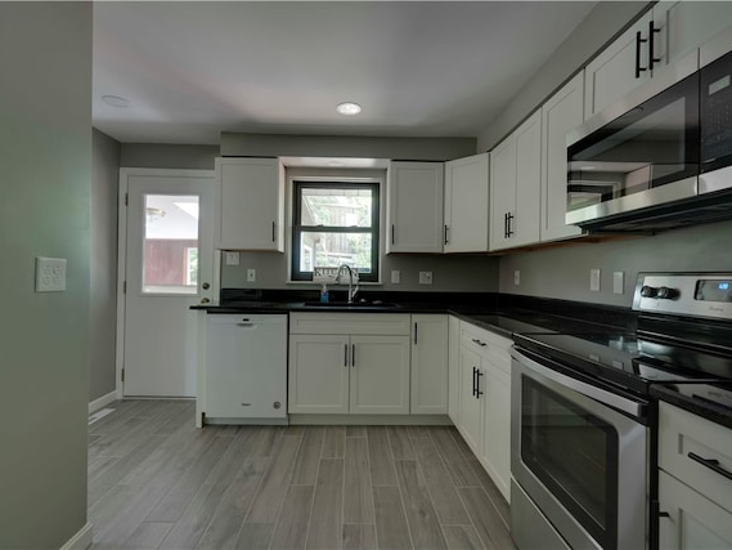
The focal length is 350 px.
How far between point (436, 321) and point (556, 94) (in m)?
1.64

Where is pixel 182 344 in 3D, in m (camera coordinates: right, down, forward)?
(-1.78, 0.67, 3.30)

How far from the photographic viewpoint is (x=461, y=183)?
114 inches

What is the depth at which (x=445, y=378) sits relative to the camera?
2720 mm

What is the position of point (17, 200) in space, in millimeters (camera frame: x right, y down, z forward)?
(-1134, -242, 1095)

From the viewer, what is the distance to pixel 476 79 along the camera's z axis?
227cm

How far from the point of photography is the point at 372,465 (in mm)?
2160

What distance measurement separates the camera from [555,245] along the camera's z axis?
6.97 ft

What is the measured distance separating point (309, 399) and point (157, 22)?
2.52 metres

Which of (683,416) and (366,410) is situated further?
(366,410)

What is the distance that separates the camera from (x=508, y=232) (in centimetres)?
235

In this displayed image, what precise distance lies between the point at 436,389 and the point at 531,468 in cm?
136

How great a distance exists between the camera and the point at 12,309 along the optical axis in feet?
3.56

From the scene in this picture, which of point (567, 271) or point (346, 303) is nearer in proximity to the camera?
point (567, 271)

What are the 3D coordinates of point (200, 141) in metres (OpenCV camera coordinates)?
(-1.60, -1.28, 3.29)

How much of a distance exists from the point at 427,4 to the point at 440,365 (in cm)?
227

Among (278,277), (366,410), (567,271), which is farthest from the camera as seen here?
(278,277)

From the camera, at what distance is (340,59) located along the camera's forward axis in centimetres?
203

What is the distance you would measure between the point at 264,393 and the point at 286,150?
207cm

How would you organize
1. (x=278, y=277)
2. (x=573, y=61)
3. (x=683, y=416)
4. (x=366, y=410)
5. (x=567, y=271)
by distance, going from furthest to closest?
1. (x=278, y=277)
2. (x=366, y=410)
3. (x=567, y=271)
4. (x=573, y=61)
5. (x=683, y=416)

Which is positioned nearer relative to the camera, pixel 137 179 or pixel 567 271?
pixel 567 271

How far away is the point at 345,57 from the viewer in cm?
201

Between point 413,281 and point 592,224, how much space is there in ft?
6.34
